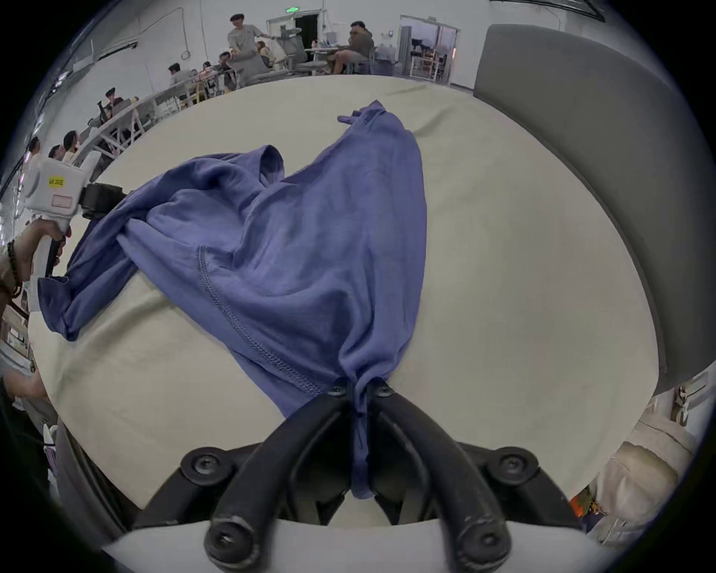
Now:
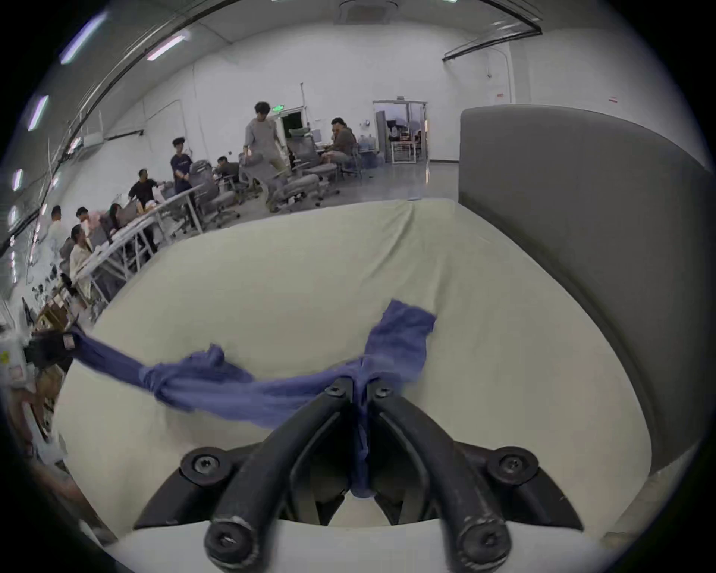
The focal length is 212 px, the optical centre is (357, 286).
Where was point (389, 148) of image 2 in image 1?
[409, 62]
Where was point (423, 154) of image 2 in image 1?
[445, 76]
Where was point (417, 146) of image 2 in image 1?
[439, 67]
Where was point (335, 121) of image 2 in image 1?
[354, 24]
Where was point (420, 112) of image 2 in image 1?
[450, 38]
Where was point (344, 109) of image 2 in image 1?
[366, 17]
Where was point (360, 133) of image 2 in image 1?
[381, 42]
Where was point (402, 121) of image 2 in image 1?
[429, 43]
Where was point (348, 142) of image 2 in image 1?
[366, 45]
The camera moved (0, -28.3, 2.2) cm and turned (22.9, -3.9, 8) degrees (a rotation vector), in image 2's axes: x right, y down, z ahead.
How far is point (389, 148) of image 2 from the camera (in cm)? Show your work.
Same point in image 1: (409, 62)
Lens distortion: too large to triangulate
Depth by eye ≈ 566.2 cm
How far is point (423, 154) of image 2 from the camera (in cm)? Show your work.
Same point in image 1: (445, 76)
Lens distortion: too large to triangulate
Depth by eye ≈ 587.4 cm
